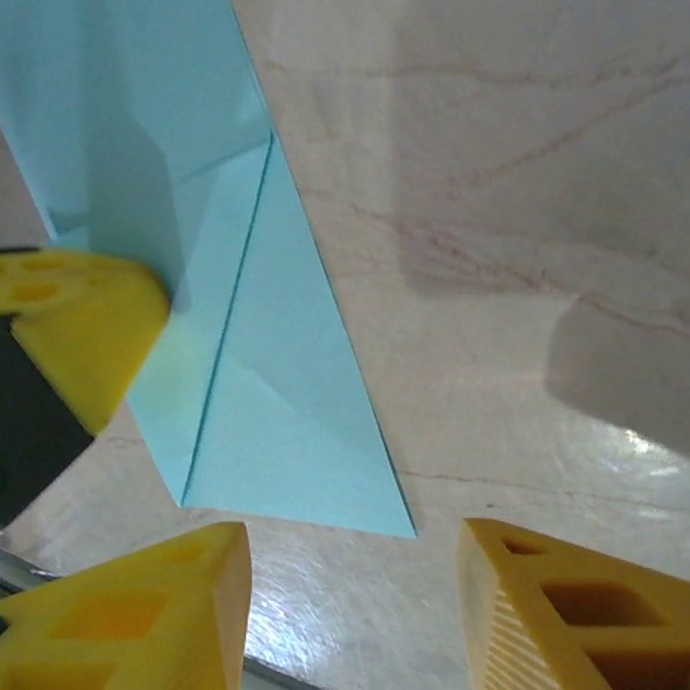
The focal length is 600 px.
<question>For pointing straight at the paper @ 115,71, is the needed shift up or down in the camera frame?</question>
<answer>up</answer>
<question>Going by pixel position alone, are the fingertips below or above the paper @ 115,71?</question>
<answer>below</answer>
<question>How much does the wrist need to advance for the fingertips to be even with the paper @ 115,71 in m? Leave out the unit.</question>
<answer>0.086</answer>
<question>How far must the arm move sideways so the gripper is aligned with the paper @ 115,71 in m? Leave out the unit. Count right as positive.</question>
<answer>-0.056</answer>
